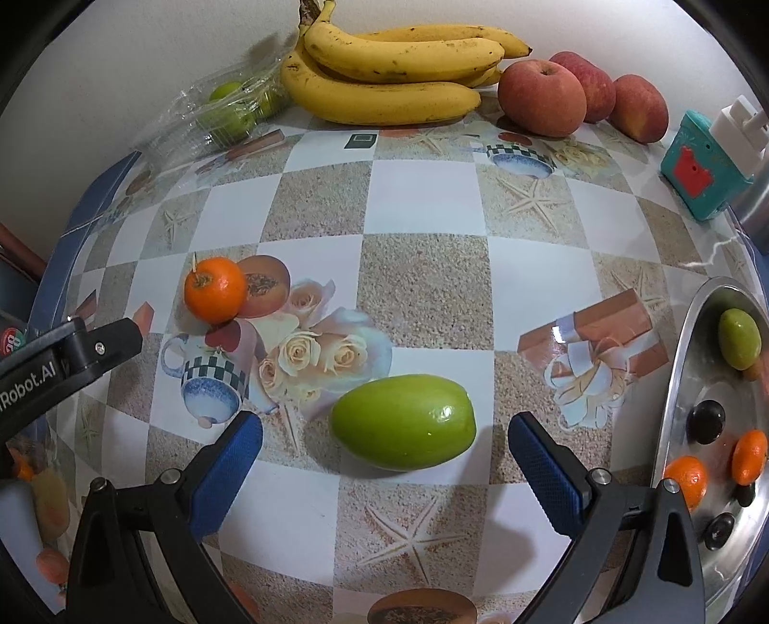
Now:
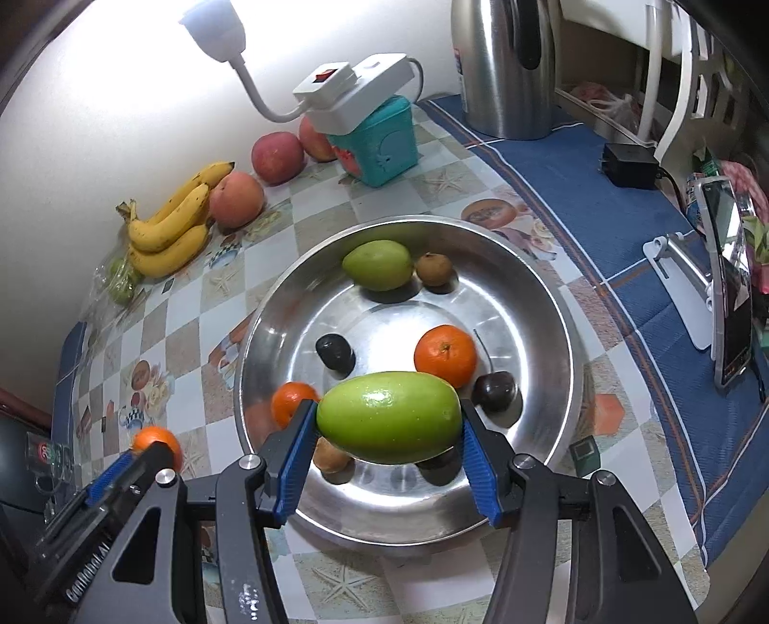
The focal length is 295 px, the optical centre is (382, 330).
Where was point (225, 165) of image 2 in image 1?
[523, 44]
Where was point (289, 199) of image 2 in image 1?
[605, 151]
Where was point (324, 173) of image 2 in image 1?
[633, 150]
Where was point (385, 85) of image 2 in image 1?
out of view
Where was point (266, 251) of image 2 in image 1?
[608, 207]
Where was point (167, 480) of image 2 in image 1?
on the gripper
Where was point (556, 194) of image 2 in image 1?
out of view
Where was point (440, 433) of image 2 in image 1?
moved
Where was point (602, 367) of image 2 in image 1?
out of view
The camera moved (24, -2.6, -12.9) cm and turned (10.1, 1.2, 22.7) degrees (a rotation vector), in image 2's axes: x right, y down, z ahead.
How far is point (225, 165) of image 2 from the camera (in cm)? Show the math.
In image 1: (523, 44)
Lens distortion: too large to triangulate
Depth by eye ≈ 32.1 cm
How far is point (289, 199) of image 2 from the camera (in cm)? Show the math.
In image 1: (605, 151)
Lens distortion: too large to triangulate
Depth by eye ≈ 33.1 cm
